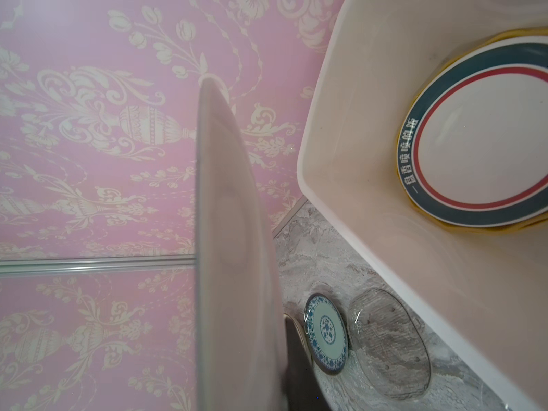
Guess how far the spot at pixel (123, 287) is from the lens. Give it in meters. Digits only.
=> 0.783
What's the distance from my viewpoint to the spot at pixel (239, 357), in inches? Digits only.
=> 2.5
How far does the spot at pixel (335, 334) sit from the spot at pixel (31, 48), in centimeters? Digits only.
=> 65.5
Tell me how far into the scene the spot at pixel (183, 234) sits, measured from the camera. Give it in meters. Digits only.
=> 0.751
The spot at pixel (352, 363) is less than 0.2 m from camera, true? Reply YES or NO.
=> NO
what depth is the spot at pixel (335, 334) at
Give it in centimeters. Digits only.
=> 50.3
